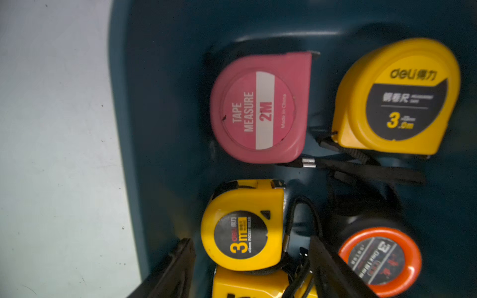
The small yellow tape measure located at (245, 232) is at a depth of four inches.
